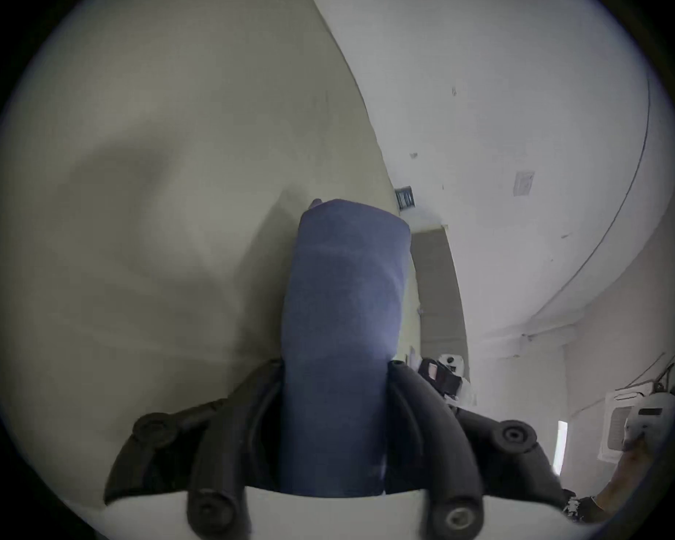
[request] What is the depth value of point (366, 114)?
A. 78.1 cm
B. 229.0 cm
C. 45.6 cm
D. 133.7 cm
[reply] A.
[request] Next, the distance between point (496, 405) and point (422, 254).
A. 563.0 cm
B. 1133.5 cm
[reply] A.
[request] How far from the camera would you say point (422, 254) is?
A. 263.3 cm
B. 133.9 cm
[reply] B.
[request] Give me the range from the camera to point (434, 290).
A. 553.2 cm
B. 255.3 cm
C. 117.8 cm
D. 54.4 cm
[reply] C.
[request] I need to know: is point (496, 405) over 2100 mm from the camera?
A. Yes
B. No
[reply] A.
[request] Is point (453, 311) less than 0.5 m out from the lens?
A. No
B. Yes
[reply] A.
